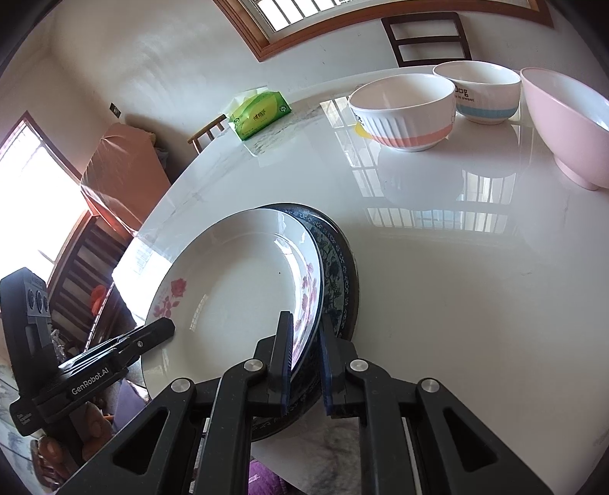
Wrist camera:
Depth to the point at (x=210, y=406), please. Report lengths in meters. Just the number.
0.060
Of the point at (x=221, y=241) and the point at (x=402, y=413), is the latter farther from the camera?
no
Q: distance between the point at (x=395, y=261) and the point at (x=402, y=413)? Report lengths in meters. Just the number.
0.109
